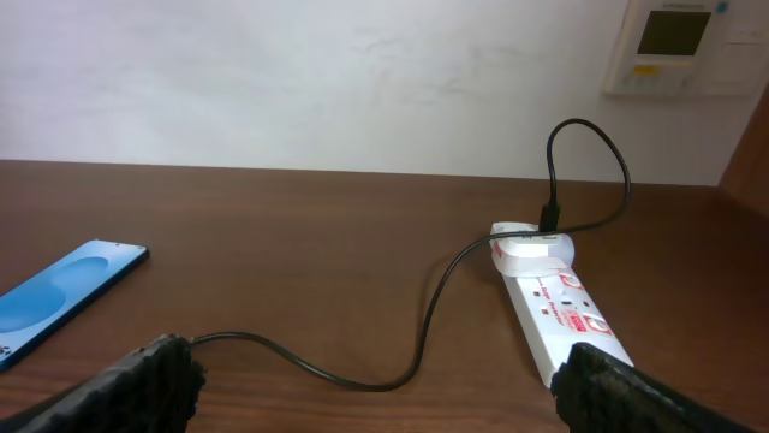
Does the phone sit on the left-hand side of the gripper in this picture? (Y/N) Y
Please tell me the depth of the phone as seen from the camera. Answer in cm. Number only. 33.1
